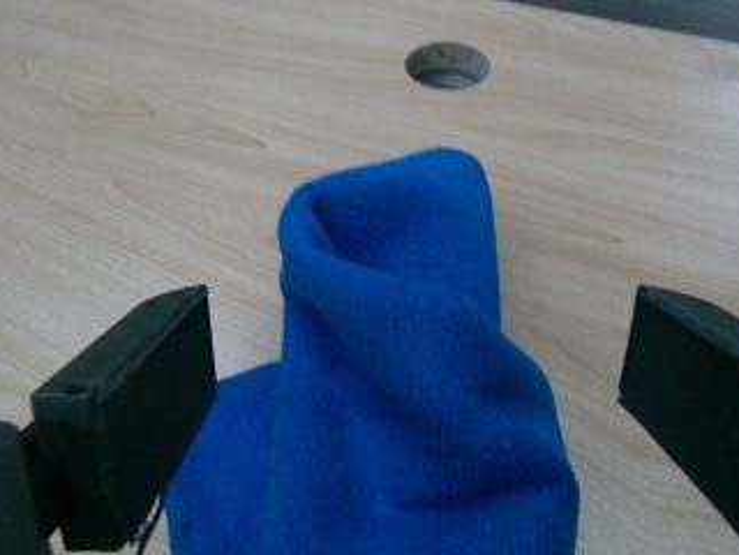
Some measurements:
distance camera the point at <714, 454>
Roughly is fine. Looks like 7 cm.
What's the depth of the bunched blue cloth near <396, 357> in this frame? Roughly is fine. The bunched blue cloth near <396, 357> sits about 12 cm away.
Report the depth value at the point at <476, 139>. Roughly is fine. I'd say 26 cm.
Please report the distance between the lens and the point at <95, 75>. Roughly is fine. I'd say 30 cm.
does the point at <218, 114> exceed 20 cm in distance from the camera Yep
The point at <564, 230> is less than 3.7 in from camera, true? Nope
